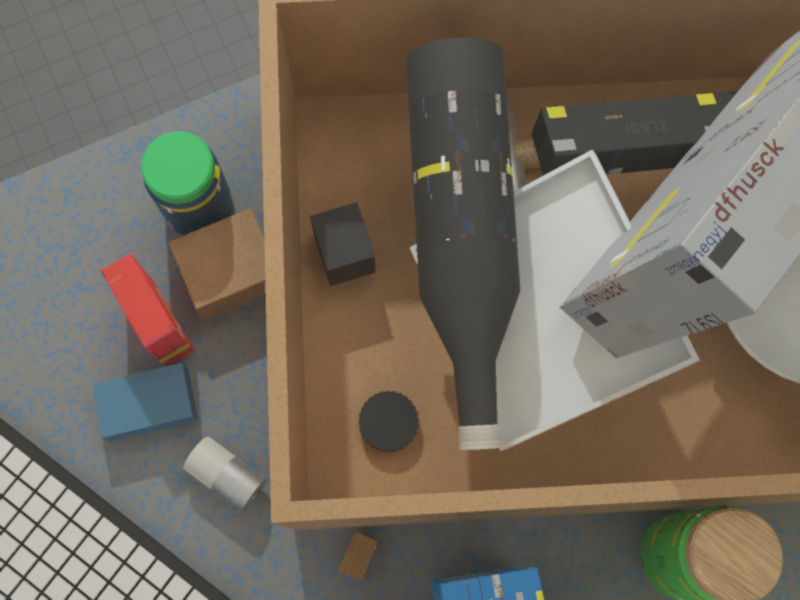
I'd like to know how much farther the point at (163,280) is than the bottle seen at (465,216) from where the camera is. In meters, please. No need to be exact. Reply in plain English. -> About 0.16 m.
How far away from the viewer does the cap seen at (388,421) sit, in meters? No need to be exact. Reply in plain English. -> Maybe 0.86 m.
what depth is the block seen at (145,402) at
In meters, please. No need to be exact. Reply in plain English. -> Maybe 0.85 m.
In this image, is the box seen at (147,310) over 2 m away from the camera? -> no
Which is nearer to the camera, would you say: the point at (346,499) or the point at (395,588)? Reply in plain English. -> That's the point at (346,499).
